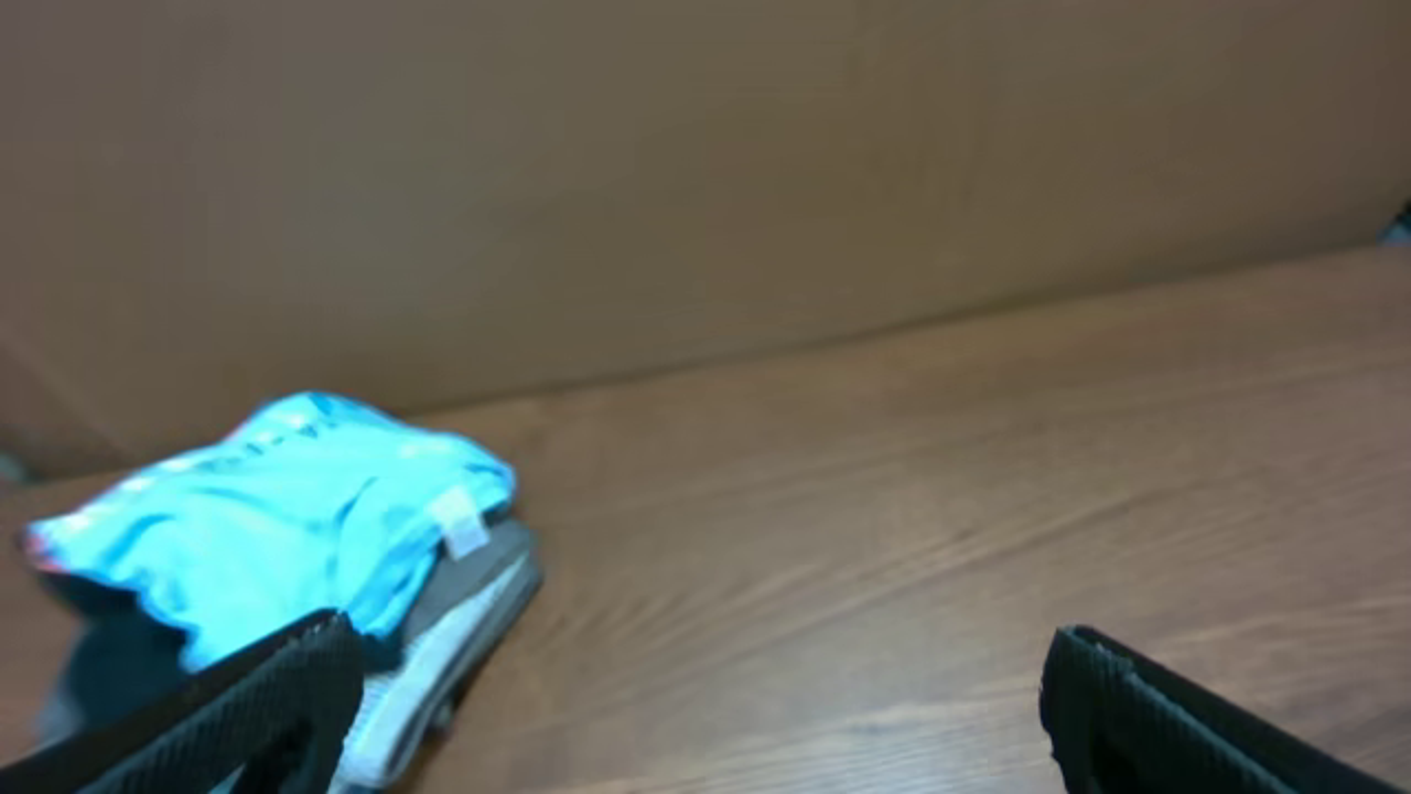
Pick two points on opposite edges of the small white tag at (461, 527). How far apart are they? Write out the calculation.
Actual span ≈ 4.7 cm
Endpoints: (444, 491), (473, 551)
Apparent span = √((473 - 444)² + (551 - 491)²) = 67 px
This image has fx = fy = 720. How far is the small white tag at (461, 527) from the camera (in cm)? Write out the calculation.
Distance = focal length · actual span / apparent span = 720 · 4.7 / 67 = 50.5 cm
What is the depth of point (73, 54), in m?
0.438
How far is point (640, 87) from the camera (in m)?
0.515
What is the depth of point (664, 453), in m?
0.654
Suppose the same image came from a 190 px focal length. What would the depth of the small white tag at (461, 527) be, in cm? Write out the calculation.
Distance = focal length · actual span / apparent span = 190 · 4.7 / 67 = 13.3 cm
